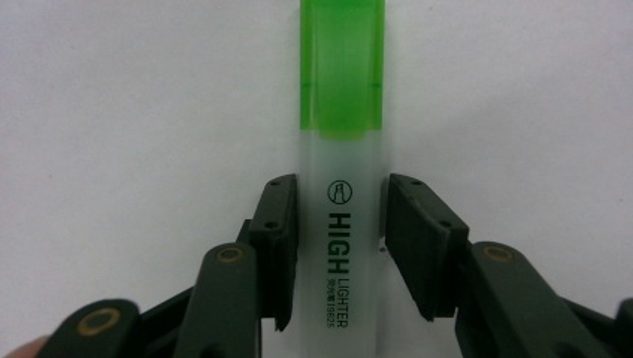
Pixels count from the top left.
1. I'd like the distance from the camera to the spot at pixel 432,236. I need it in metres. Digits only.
0.071
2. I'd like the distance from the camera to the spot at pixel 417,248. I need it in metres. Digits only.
0.078
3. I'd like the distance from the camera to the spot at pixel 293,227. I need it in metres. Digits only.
0.082
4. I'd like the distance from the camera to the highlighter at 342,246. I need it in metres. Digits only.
0.089
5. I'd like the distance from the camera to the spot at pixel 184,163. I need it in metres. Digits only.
0.111
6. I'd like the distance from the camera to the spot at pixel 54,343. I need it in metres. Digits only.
0.049
